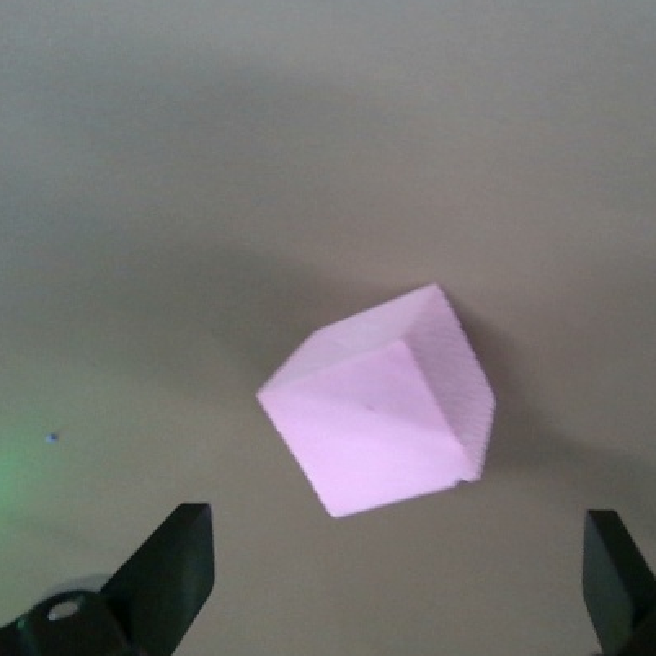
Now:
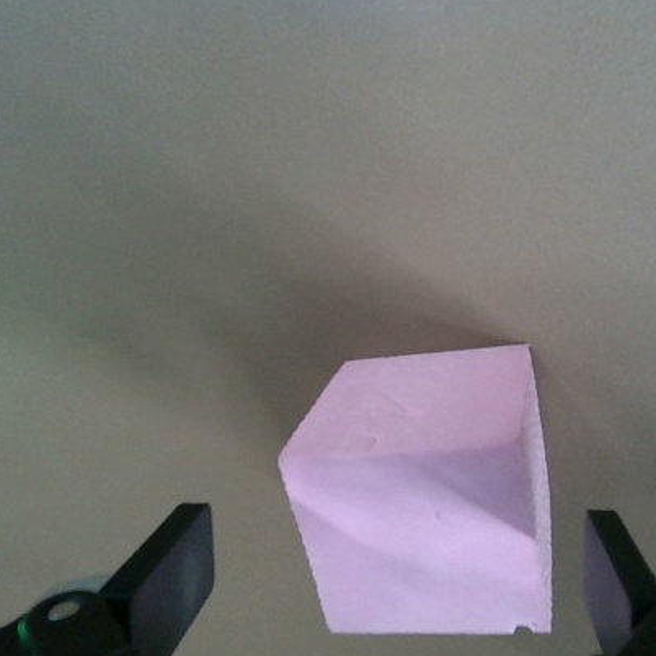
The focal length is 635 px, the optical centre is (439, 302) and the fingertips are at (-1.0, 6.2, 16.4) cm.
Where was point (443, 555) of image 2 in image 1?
[387, 437]
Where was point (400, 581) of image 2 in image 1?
[365, 465]
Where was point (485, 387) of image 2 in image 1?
[400, 315]
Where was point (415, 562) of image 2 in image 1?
[371, 447]
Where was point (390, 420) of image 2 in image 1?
[332, 353]
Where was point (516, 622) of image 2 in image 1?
[454, 477]
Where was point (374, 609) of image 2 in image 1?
[356, 491]
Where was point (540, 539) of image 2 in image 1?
[455, 412]
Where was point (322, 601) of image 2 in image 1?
[321, 494]
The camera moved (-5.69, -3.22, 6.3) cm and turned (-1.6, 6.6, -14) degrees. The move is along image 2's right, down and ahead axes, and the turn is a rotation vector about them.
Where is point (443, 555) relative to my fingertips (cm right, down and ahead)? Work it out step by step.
Match in image 1: (387, 437)
Lens distortion: small
Corrected for the turn = (387, 437) rotated by (1.6, -6.6, 14) degrees = (284, 395)
Parallax in y = 395 - 555 = -160 px
Pixels from centre = 395 - 302 = 93 px
Depth = (focal length * move down - pixels from centre * move ahead) / parallax = (635 * (-3.22) - 93 * 6.3) / (-160) = (-2044.7 - 585.9) / (-160) = -2630.6 / (-160) = 16.4 cm
Right of the camera = (x - centre x) * depth / focal length = (443 - 439) * 16.4 / 635 = 0.1 cm
Down from the camera = (y - centre y) * depth / focal length = (555 - 302) * 16.4 / 635 = 6.5 cm
From the fingertips = (right, down, depth) - fingertips = (0.1, 6.5, 16.4) - (-1.0, 6.2, 16.4) = (1.1, 0.3, 0.0) cm
Between the fingers? yes
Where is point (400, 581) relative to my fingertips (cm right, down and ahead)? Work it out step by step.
Match in image 1: (365, 465)
Lens distortion: small
Corrected for the turn = (365, 465) rotated by (1.6, -6.6, 14) degrees = (255, 418)
Parallax in y = 418 - 581 = -163 px
Pixels from centre = 418 - 302 = 116 px
Depth = (focal length * move down - pixels from centre * move ahead) / parallax = (635 * (-3.22) - 116 * 6.3) / (-163) = (-2044.7 - 730.8) / (-163) = -2775.5 / (-163) = 17.0 cm
Right of the camera = (x - centre x) * depth / focal length = (400 - 439) * 17.0 / 635 = -1.0 cm
Down from the camera = (y - centre y) * depth / focal length = (581 - 302) * 17.0 / 635 = 7.5 cm
From the fingertips = (right, down, depth) - fingertips = (-1.0, 7.5, 17.0) - (-1.0, 6.2, 16.4) = (0.0, 1.3, 0.6) cm
Between the fingers? maybe
